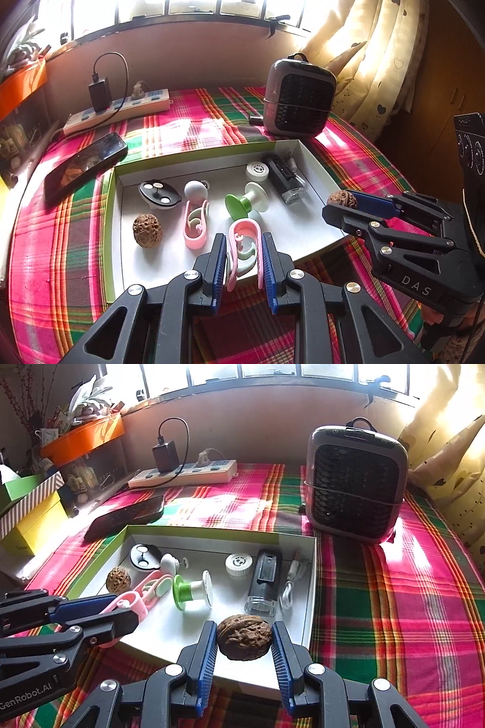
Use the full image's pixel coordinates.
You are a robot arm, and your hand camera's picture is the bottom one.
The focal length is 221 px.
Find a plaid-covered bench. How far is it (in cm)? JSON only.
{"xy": [405, 618], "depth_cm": 16.8}
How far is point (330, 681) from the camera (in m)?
0.07
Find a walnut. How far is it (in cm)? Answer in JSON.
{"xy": [244, 641], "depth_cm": 10.4}
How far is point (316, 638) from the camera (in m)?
0.17
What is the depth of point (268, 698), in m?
0.14
